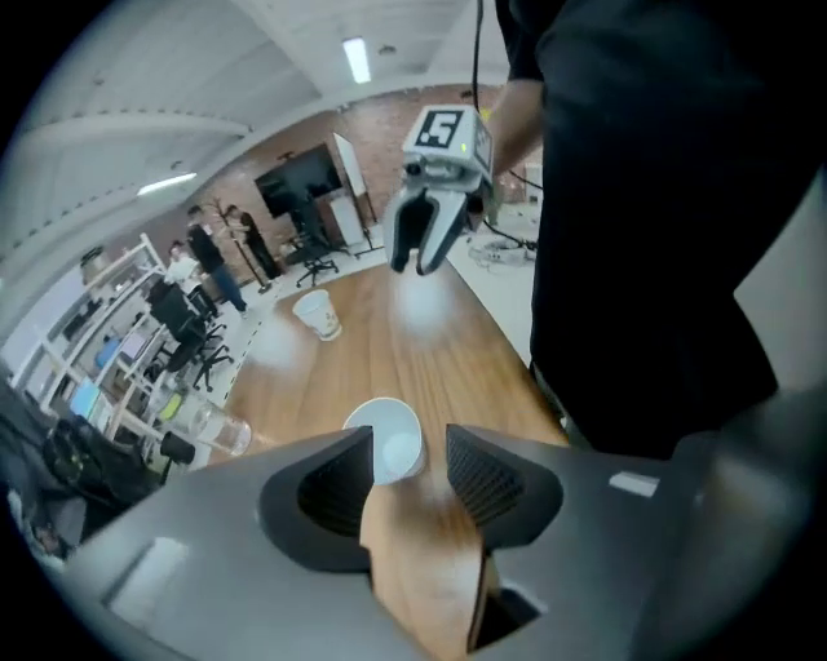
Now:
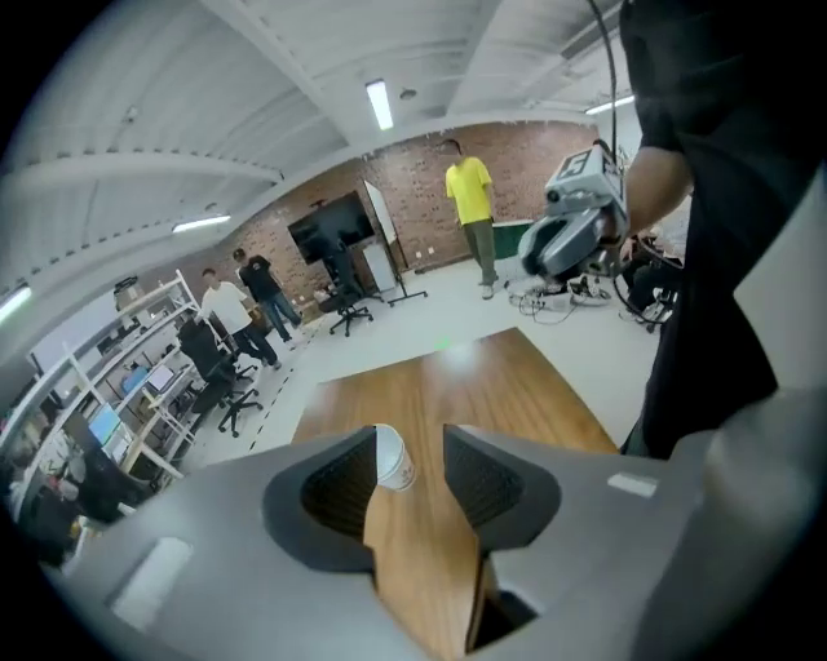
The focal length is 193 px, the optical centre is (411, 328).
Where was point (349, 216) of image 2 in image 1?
[318, 169]
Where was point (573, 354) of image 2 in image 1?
[518, 301]
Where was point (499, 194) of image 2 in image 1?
hidden
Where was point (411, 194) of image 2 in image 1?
[383, 148]
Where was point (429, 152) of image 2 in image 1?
[406, 107]
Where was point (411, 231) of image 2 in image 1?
[381, 185]
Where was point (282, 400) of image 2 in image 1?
[252, 352]
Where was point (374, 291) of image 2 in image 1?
[340, 244]
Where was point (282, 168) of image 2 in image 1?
[251, 121]
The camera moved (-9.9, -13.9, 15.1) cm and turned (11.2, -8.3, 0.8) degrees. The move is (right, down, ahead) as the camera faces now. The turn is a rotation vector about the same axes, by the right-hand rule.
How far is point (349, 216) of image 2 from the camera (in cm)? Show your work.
In image 1: (318, 169)
Lens distortion: too large to triangulate
Estimated depth ≈ 246.6 cm
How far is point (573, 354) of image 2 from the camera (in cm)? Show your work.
In image 1: (518, 301)
Lens distortion: too large to triangulate
Estimated depth ≈ 109.1 cm
